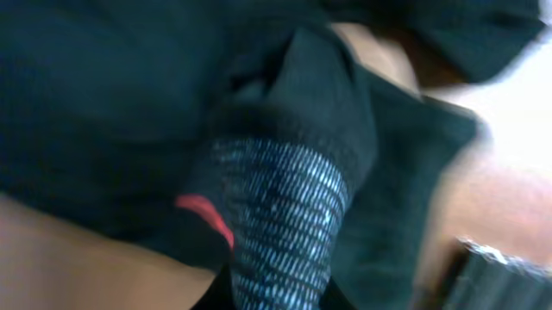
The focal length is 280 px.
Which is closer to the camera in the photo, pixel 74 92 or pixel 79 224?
pixel 74 92

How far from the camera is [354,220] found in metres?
0.206

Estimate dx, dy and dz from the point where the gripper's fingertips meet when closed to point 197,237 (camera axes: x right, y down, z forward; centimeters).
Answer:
(-6.5, 3.8, 14.8)

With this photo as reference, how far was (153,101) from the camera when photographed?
0.743 feet

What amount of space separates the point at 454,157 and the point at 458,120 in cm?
2.6

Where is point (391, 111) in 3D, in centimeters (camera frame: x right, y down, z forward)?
(8.1, -2.9, 19.3)

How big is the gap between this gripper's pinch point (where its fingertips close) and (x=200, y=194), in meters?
0.143

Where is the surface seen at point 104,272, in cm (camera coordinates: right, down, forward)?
(-16.6, 11.7, 27.3)

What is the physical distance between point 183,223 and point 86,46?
0.166m

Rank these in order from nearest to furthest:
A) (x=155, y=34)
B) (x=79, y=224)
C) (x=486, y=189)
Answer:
(x=486, y=189) < (x=155, y=34) < (x=79, y=224)

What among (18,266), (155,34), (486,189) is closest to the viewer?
(486,189)

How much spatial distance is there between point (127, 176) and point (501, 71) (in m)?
0.290

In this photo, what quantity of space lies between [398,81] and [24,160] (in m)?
0.335

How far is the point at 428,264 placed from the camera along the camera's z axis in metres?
0.207

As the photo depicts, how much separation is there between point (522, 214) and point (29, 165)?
1.342ft

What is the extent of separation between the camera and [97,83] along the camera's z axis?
0.229 m

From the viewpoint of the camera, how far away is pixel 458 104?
0.185 meters

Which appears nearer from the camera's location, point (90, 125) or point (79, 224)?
point (90, 125)

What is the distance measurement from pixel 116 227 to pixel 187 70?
0.162 metres

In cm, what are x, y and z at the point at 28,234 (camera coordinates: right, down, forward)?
(-25.1, 8.3, 28.5)

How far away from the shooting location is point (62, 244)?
0.278 metres

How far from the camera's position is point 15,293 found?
302 millimetres

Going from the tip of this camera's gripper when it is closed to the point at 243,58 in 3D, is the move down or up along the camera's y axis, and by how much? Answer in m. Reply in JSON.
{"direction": "up", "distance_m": 0.102}

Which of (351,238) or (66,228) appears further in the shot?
(66,228)

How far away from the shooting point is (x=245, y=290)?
6.2 cm

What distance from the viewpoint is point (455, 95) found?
0.605 feet

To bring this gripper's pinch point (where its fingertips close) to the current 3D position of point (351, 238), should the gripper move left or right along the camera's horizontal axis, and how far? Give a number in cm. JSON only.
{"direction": "right", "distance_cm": 5.8}
